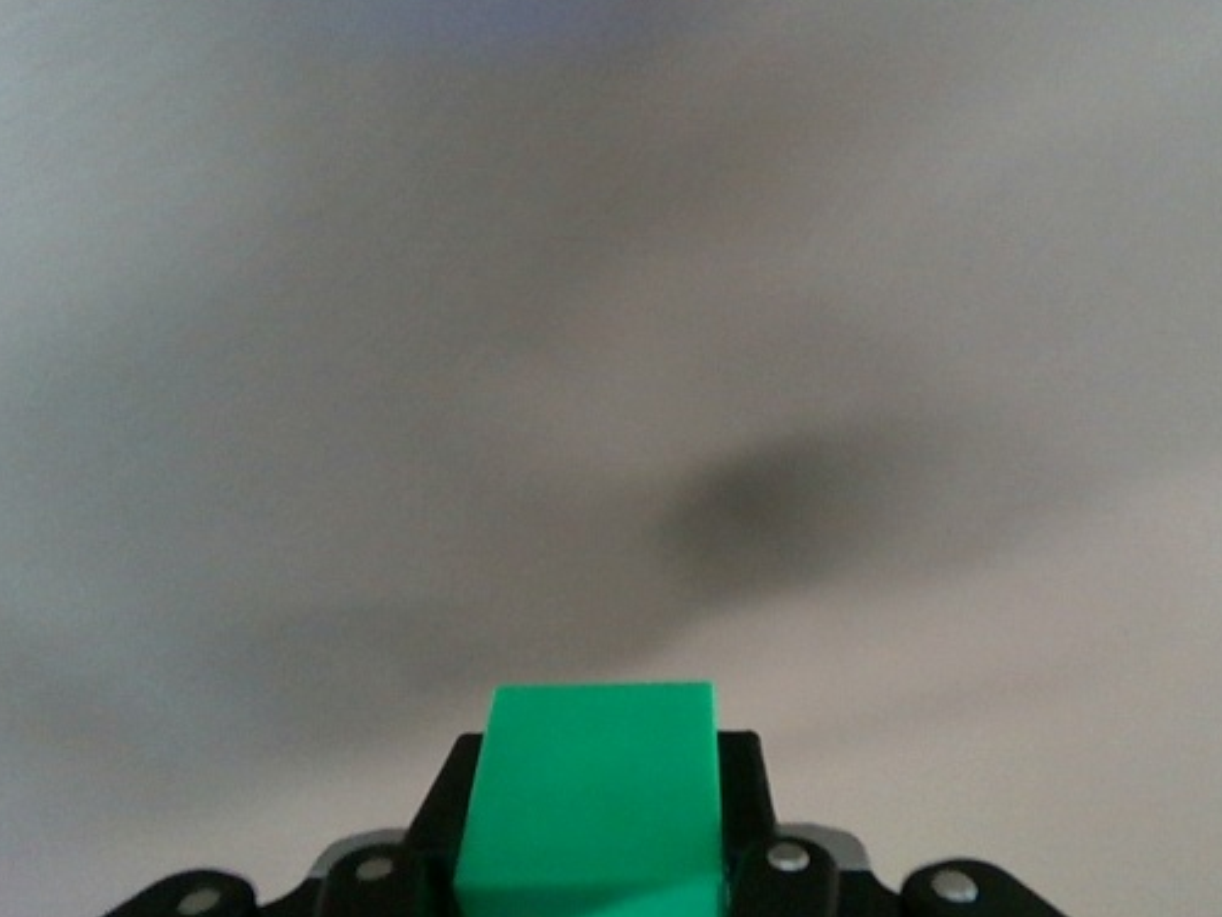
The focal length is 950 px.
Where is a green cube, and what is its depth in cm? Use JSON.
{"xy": [601, 818], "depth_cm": 12.5}
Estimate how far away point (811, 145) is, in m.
0.140
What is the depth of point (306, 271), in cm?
15.1
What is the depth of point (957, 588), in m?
0.198
